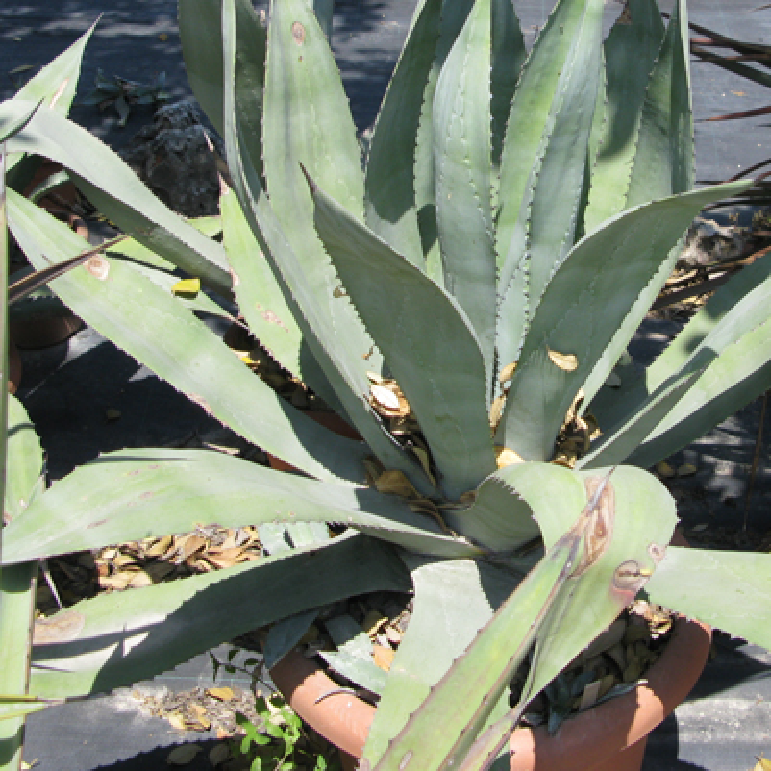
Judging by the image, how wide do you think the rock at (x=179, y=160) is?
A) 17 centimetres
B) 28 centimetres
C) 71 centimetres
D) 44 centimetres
A

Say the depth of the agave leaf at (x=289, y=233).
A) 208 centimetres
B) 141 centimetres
B

